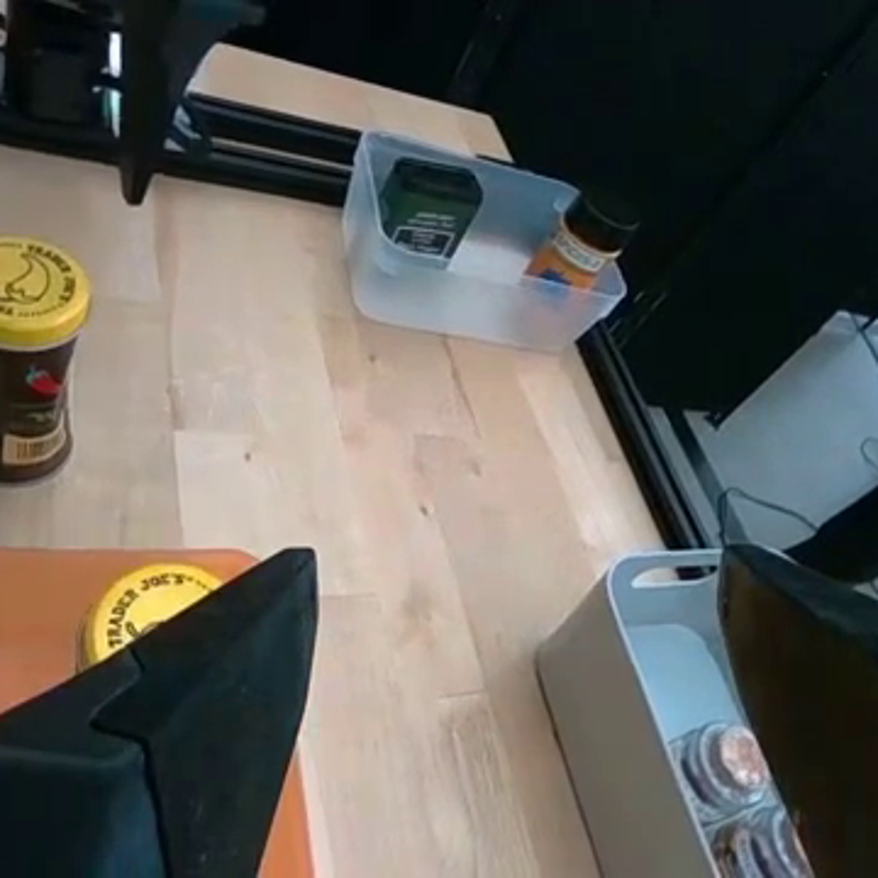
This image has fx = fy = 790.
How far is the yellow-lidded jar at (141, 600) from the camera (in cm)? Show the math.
Real size ≈ 3.8 cm
Opposite edges: (81, 637), (195, 568)
Apparent size = √((195 − 81)² + (637 − 568)²) = 133 px
Depth = focal length × real size / apparent size = 790 × 3.8 / 133 = 22.6 cm
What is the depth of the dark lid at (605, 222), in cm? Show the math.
Real size ≈ 4.2 cm
Opposite edges: (572, 205), (631, 235)
Apparent size = √((631 − 572)² + (235 − 205)²) = 66 px
Depth = focal length × real size / apparent size = 790 × 4.2 / 66 = 50.3 cm
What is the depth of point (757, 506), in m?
2.006
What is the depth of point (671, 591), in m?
0.427
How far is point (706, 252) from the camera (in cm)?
157.0
